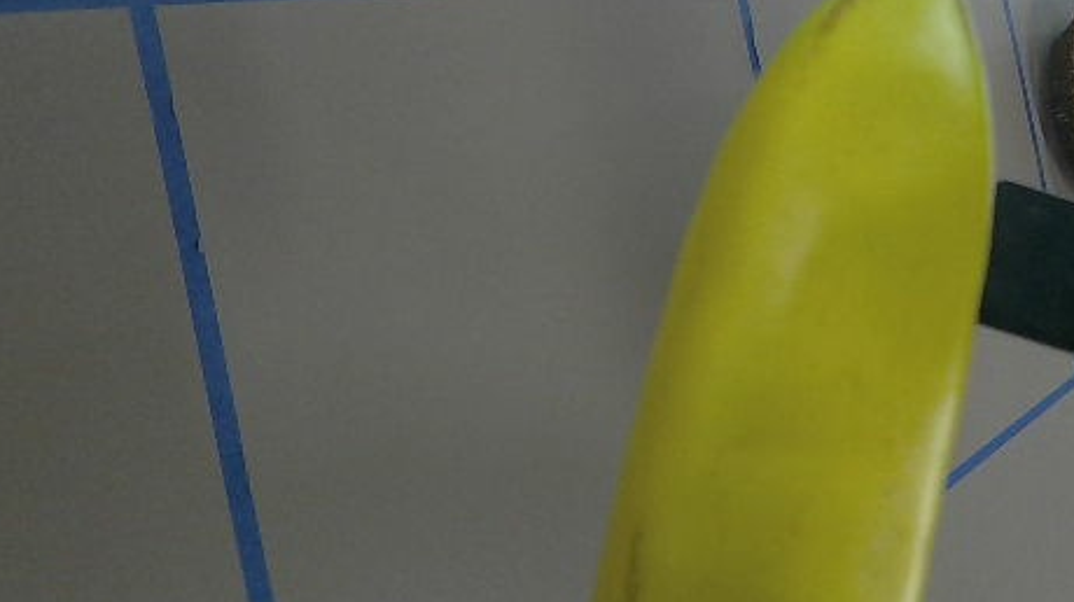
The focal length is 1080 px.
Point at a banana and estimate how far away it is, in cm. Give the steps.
Pixel: (771, 526)
Edges: (668, 300), (968, 358)
Size in pixels = sqrt((968 - 668)^2 + (358 - 300)^2) = 306 px
Actual size ≈ 4.0 cm
Distance = focal length * actual size / size in pixels = 1080 * 4.0 / 306 = 14.1 cm
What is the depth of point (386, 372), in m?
0.486
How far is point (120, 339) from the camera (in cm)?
40.7
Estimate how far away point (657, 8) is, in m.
0.652
